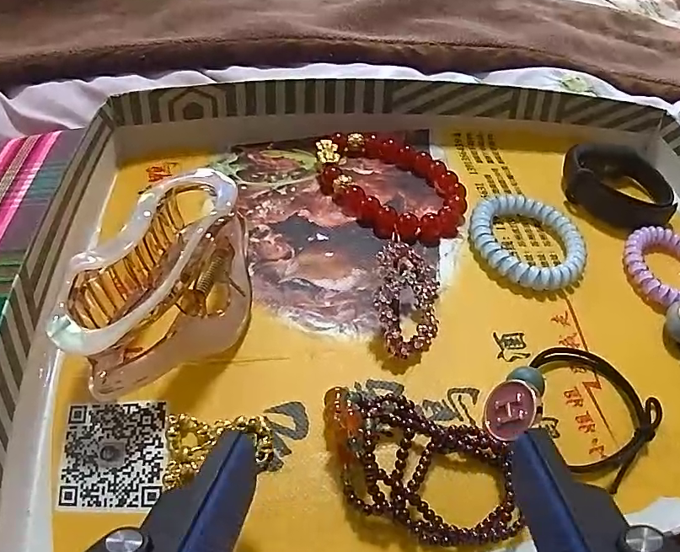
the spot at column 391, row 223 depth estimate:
21.4 cm
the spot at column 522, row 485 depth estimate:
9.8 cm
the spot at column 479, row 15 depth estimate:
59.9 cm
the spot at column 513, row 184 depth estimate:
24.8 cm
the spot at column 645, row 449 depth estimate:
15.1 cm
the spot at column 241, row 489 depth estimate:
10.4 cm
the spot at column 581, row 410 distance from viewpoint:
16.1 cm
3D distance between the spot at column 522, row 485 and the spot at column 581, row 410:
7.8 cm
